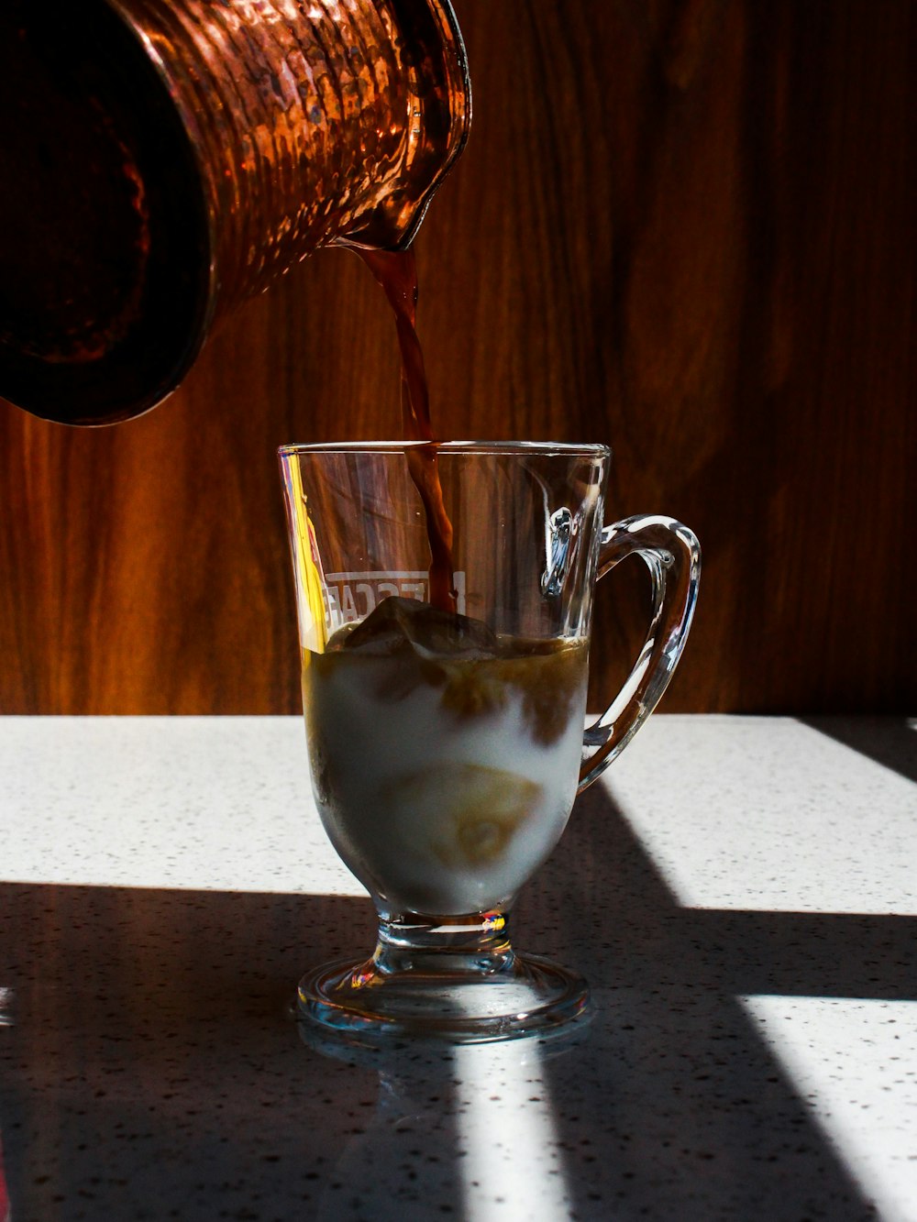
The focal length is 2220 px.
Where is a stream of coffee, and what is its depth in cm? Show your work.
Pixel: (416, 413)
Edge pixels: (392, 252), (447, 609)
Apparent size = √((447 - 392)² + (609 - 252)²) = 361 px
Actual size ≈ 9.3 cm
Depth = focal length × actual size / apparent size = 2220 × 9.3 / 361 = 57.2 cm
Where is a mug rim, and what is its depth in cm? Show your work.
Pixel: (451, 446)
Edge pixels: (278, 448), (611, 448)
Apparent size = 611 - 278 = 333 px
Actual size ≈ 7.8 cm
Depth = focal length × actual size / apparent size = 2220 × 7.8 / 333 = 52.0 cm
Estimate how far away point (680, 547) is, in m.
0.560
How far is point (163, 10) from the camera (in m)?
0.459
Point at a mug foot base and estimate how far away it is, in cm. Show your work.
Pixel: (443, 1001)
Edge pixels: (299, 1004), (587, 998)
Apparent size = √((587 - 299)² + (1004 - 998)²) = 288 px
Actual size ≈ 6.8 cm
Depth = focal length × actual size / apparent size = 2220 × 6.8 / 288 = 52.4 cm
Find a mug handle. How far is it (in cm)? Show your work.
Pixel: (662, 634)
Edge pixels: (581, 791), (671, 520)
Apparent size = √((671 - 581)² + (791 - 520)²) = 286 px
Actual size ≈ 7.3 cm
Depth = focal length × actual size / apparent size = 2220 × 7.3 / 286 = 56.7 cm
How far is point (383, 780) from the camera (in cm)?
51.7
